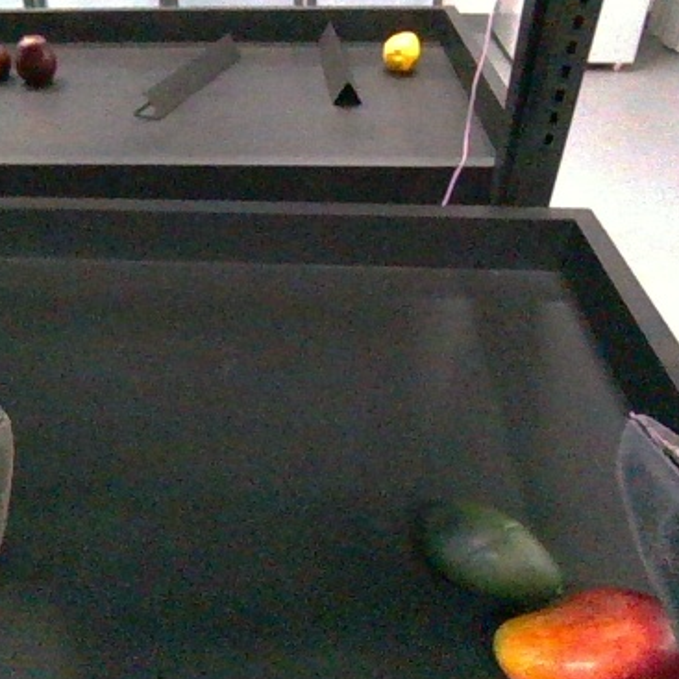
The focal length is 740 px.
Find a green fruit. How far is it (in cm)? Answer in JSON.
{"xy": [472, 543], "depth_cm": 49.3}
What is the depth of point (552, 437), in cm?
63.0
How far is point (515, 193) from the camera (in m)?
0.849
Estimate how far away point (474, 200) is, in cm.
91.0
